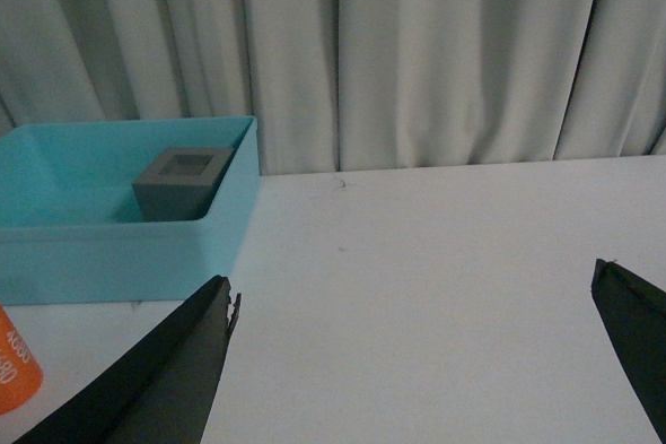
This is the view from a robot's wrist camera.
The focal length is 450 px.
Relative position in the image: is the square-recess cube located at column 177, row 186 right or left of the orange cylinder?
Right
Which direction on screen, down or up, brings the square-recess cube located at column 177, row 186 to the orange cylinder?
Down
